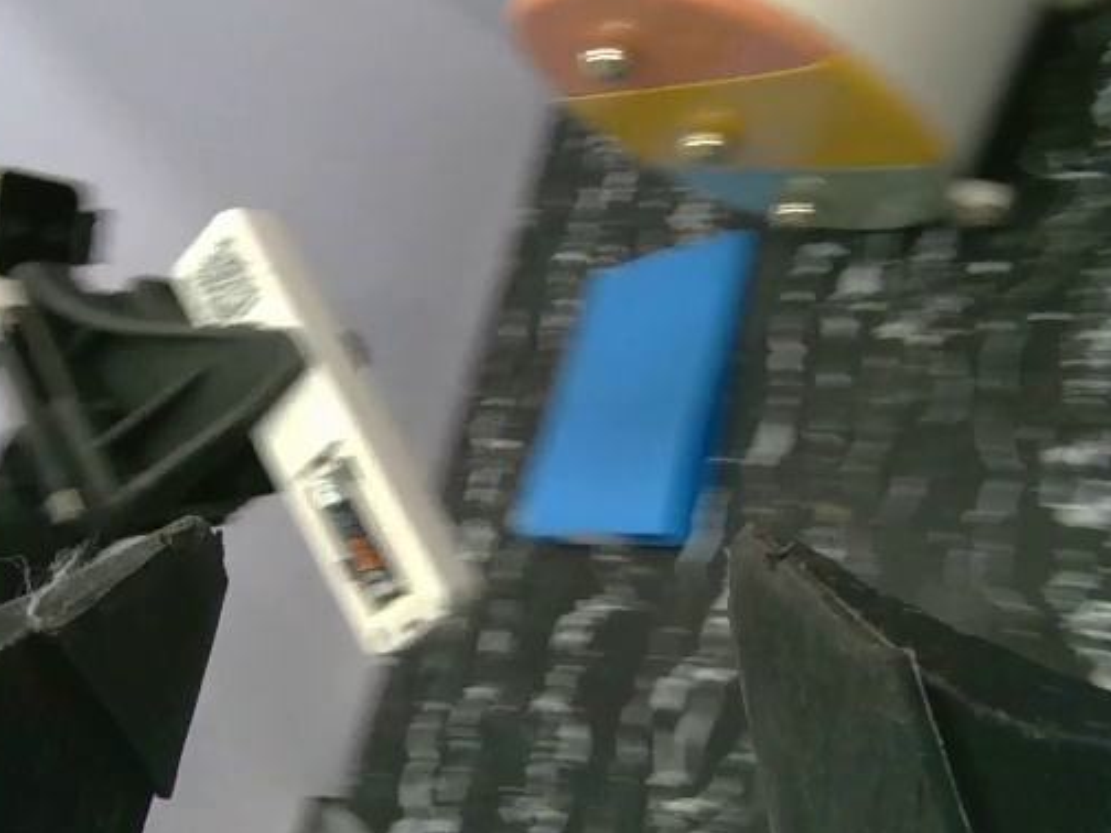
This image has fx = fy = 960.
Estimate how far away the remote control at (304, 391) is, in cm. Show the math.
Actual span ~ 14.7 cm
Edge pixels: (216, 221), (427, 630)
Span in pixels = sqrt((427 - 216)**2 + (630 - 221)**2) = 460 px
Depth = focal length * actual span / span in pixels = 960 * 14.7 / 460 = 30.7 cm
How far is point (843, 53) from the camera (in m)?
0.39
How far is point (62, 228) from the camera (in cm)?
37.0
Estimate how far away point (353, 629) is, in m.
0.86
